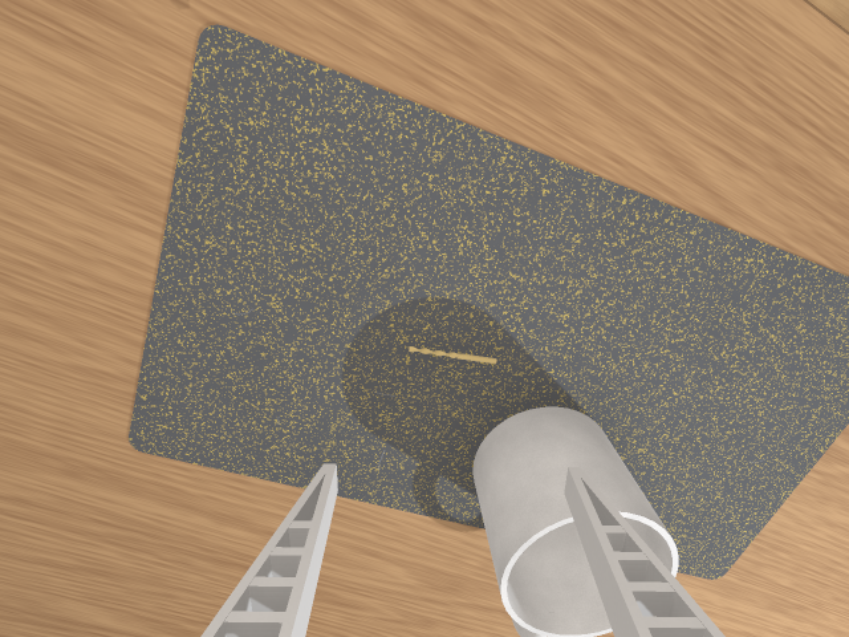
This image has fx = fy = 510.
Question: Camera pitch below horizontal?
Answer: About 65 deg.

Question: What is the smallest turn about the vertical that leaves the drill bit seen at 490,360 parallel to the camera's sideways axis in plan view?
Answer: About 11 deg.

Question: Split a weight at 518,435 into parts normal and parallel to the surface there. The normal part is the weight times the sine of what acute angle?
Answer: About 0 deg.

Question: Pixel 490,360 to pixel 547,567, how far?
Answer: About 13 centimetres.

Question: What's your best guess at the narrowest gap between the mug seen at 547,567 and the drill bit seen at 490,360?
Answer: About 4 centimetres.

